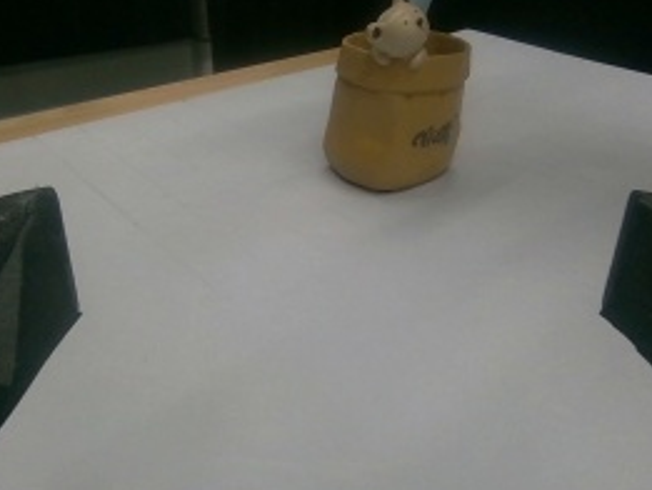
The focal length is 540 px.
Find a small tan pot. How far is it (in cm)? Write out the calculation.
Location: (390, 136)
Edge pixels: (383, 188), (404, 60)
Size in the image = √((404 - 383)² + (188 - 60)²) = 130 px
True size ≈ 7.1 cm
Distance from the camera = focal length × true size / size in the image = 540 × 7.1 / 130 = 29.5 cm
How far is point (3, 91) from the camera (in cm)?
151.2
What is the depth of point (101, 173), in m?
0.333
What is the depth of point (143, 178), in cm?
33.1
